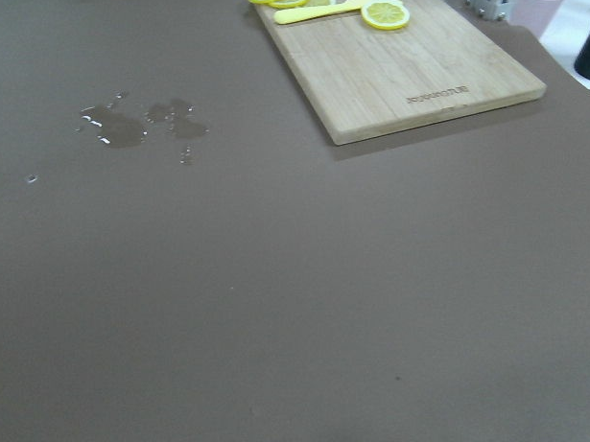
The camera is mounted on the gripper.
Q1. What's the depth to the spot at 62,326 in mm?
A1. 310

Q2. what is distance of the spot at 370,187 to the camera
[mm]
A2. 395

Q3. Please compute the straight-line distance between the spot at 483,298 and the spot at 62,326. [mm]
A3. 300

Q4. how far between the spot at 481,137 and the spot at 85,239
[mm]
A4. 374

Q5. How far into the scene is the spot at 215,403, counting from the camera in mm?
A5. 277

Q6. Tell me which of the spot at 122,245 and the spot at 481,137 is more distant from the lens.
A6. spot at 481,137

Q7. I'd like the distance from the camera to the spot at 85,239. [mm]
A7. 358

